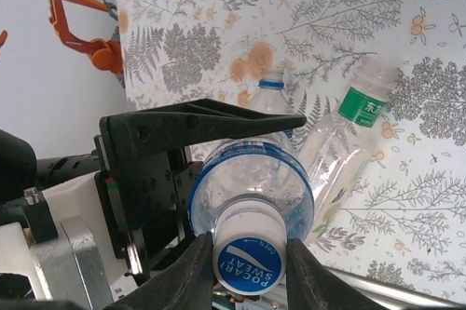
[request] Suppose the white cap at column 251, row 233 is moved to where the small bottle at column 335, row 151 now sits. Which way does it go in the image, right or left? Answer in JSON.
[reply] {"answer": "right"}
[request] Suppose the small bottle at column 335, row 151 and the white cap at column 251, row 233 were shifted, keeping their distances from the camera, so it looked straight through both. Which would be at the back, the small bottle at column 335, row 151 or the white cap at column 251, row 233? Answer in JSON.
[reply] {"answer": "the small bottle"}
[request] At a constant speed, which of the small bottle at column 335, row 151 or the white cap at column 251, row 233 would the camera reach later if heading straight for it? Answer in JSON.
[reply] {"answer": "the small bottle"}
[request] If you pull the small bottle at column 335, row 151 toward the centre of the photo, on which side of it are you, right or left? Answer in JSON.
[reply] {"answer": "left"}
